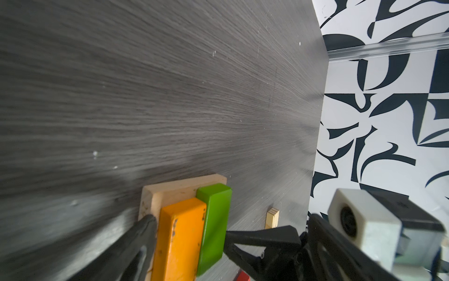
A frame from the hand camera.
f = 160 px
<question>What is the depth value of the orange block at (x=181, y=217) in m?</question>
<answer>0.101 m.</answer>
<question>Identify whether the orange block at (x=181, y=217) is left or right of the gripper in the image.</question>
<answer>Left.</answer>
